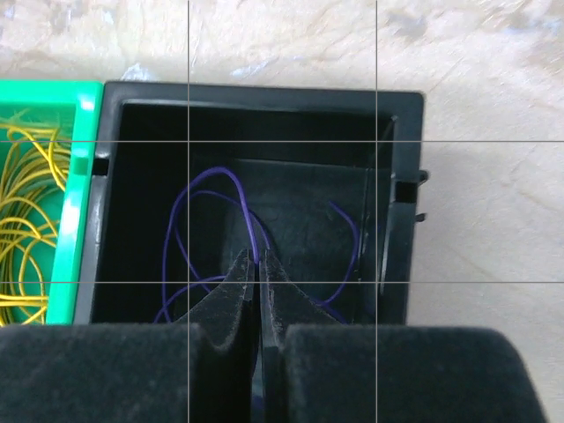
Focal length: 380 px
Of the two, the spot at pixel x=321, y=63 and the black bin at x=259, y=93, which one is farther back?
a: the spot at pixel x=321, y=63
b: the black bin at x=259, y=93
a
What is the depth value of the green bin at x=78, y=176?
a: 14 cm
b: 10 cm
a
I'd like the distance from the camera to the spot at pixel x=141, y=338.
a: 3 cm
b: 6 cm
a
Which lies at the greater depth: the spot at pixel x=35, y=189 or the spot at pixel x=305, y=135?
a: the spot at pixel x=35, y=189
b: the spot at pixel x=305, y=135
a
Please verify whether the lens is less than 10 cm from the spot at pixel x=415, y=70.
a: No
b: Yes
a
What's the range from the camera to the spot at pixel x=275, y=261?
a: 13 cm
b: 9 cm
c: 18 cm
a
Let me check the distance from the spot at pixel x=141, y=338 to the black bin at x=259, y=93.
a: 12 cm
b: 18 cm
a
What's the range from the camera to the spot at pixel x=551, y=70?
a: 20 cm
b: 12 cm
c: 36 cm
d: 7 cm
a
